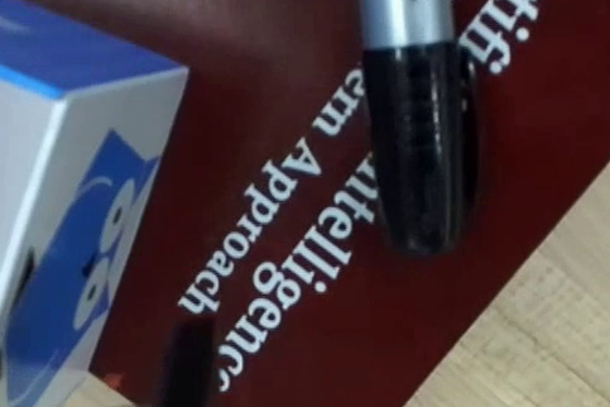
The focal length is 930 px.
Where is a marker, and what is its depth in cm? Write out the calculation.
Position in the image: (413, 62)
Edge pixels: (362, 31), (452, 21)
Apparent size = √((452 - 362)² + (31 - 21)²) = 91 px
Real size ≈ 2.0 cm
Depth = focal length × real size / apparent size = 930 × 2.0 / 91 = 20.4 cm
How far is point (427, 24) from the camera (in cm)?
20.6
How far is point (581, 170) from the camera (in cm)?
23.1
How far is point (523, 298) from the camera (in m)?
0.278
